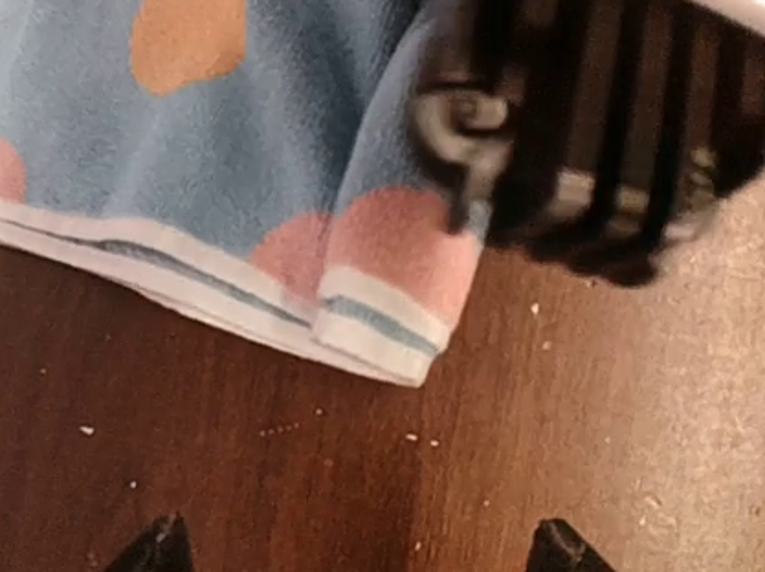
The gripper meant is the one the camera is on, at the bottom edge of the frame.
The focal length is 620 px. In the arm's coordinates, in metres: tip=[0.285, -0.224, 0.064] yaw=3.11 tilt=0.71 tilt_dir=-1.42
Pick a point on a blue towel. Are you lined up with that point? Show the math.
Blue towel: pixel (177, 87)
Going straight down, the gripper lands at: (394, 503)
Error right in the picture: about -0.057 m
Error up in the picture: about 0.109 m
Picture right, in the arm's axes = (cos(yaw), sin(yaw)) = (cos(3.11), sin(3.11)) = (-1.000, 0.032)
Picture up, in the arm's axes = (-sin(yaw), cos(yaw)) = (-0.032, -1.000)
Move = error right * picture right + error up * picture up = -0.057 * (-1.000, 0.032) + 0.109 * (-0.032, -1.000) = (0.054, -0.111) m
Target = tip + move = (0.285, -0.224) + (0.054, -0.111) = (0.339, -0.335) m
Distance to move = sqrt(0.054^2 + (-0.111)^2) = 0.123 m
Lined up (within 0.02 m)? 0.123 >= 0.02, so no
